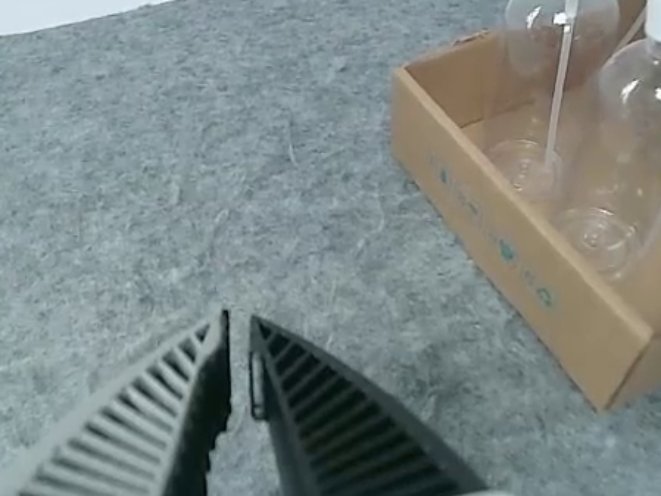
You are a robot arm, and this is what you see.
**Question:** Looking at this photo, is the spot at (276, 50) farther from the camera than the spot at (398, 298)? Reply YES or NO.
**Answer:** YES

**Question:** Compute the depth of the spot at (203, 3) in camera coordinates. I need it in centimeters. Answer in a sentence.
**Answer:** The depth of the spot at (203, 3) is 46.7 cm.

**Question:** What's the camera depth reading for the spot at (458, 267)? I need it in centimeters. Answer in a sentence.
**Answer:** The camera sees the spot at (458, 267) at a depth of 30.5 cm.

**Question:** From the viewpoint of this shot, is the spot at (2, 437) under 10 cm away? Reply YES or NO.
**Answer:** NO

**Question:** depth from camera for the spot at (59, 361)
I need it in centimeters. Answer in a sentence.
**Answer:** Relative to the camera, the spot at (59, 361) sits at a depth of 29.0 cm.

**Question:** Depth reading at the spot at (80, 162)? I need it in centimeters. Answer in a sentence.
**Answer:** From the lens, the spot at (80, 162) is about 36.9 cm away.

